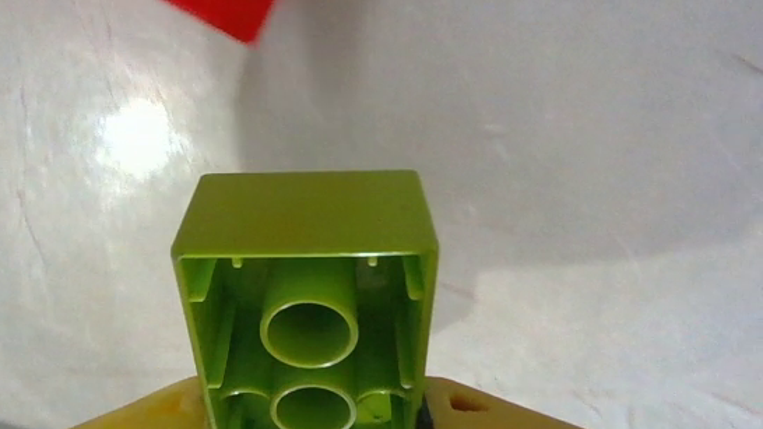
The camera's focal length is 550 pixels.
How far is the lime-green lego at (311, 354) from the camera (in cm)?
7.4
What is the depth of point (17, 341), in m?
0.132
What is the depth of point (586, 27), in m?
0.089
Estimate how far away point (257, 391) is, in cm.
8.1
